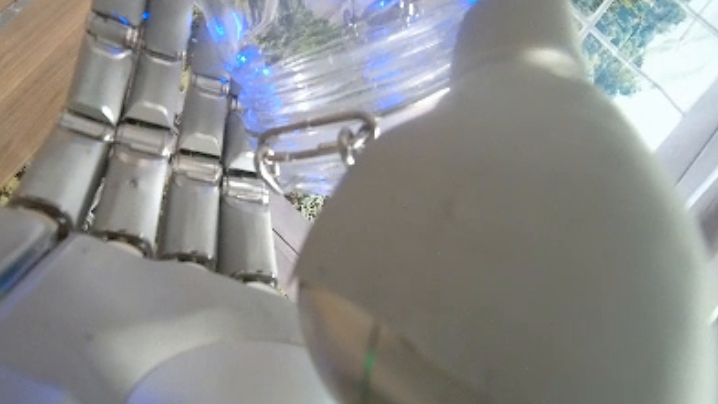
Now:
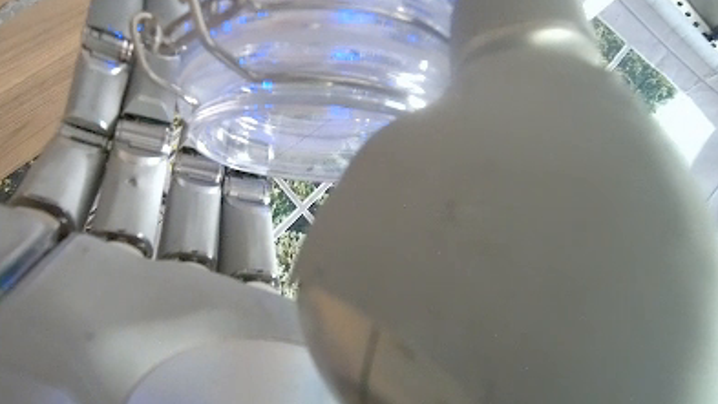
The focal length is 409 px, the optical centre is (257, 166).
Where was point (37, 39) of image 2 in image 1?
[55, 15]
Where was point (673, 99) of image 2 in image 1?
out of view
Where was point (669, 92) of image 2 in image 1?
out of view
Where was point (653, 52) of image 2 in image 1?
out of view
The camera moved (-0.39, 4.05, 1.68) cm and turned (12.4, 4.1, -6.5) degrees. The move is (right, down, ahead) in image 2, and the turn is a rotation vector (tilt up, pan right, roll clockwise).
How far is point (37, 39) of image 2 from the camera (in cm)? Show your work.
Match in image 1: (55, 15)
Lens distortion: small, but non-square pixels can throw off triangulation
Depth by eye: about 39.3 cm
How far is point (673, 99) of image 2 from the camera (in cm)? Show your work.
Match in image 1: out of view, so can't triangulate
Depth by eye: about 71.6 cm
